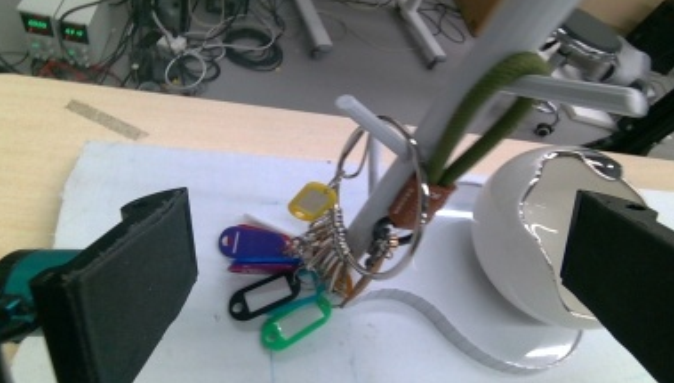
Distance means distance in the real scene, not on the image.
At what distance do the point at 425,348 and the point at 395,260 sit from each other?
6.4cm

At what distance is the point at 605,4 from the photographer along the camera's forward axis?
254.1 centimetres

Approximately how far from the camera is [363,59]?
1.66 metres

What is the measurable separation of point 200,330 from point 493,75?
0.21 meters

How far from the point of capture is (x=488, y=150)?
6.23 inches

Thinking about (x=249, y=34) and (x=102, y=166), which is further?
(x=249, y=34)

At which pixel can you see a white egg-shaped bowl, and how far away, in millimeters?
(532, 237), 244 millimeters

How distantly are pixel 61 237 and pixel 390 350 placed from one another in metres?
0.23

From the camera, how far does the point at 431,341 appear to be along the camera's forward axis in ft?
0.92

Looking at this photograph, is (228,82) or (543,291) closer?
(543,291)

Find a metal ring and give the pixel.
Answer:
[390, 196]

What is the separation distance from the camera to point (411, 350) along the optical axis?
27.3 cm

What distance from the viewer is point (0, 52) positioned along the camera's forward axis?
1.10m

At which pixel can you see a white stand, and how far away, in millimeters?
(461, 79), 146 millimeters

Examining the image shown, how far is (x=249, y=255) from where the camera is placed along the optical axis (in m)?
0.26

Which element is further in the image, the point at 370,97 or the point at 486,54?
the point at 370,97

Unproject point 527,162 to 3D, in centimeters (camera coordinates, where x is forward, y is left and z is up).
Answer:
(27.3, -13.6, 2.0)

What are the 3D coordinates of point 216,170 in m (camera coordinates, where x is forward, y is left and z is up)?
(0.306, 0.096, 0.017)

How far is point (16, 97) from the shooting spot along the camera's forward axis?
0.31 metres

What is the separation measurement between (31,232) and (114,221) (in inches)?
2.16
